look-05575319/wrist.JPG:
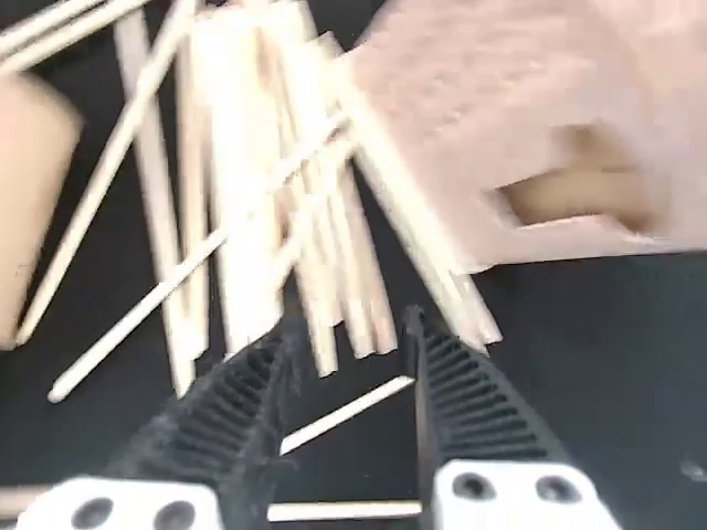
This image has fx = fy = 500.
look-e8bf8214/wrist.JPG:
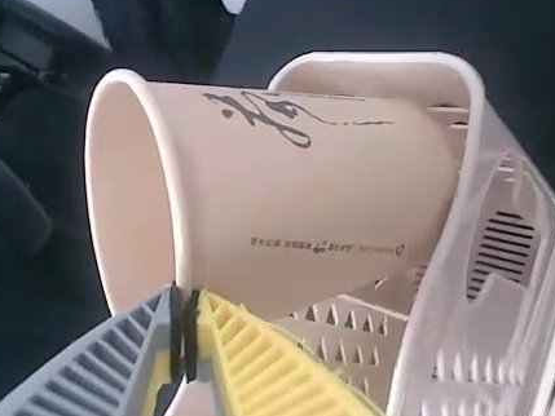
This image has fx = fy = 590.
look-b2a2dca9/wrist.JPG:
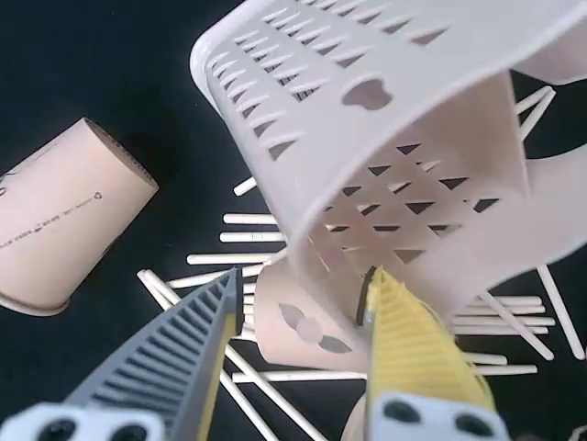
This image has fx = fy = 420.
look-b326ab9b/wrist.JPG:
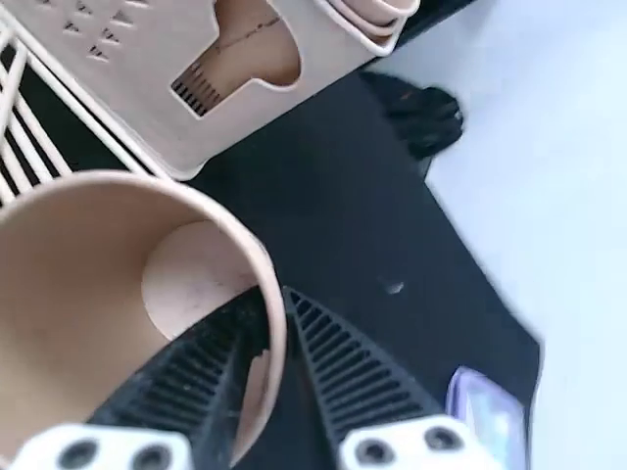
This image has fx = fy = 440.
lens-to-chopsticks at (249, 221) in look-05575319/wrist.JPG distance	251 mm
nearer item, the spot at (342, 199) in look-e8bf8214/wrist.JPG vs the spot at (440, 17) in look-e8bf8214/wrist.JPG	The spot at (342, 199) in look-e8bf8214/wrist.JPG
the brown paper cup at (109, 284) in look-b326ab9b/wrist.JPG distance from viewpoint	168 mm
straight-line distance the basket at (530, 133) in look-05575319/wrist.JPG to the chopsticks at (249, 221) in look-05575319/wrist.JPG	136 mm
